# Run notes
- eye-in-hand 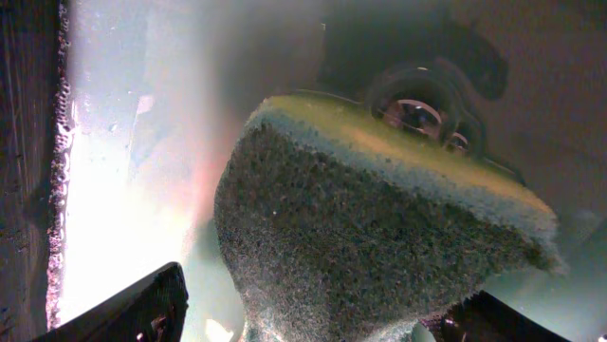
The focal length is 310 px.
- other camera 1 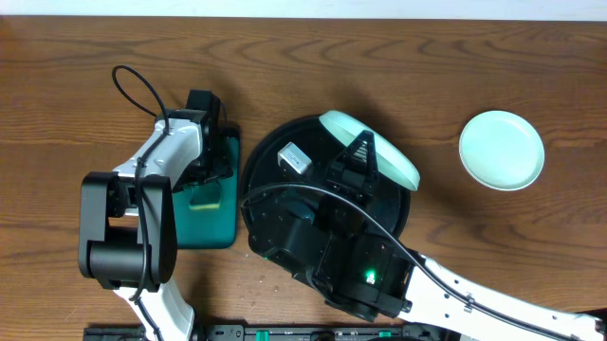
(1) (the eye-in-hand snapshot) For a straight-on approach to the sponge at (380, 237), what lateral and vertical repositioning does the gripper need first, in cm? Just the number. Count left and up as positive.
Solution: (-1.6, 3.4)
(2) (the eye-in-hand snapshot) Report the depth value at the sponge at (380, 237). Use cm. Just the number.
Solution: 6.0
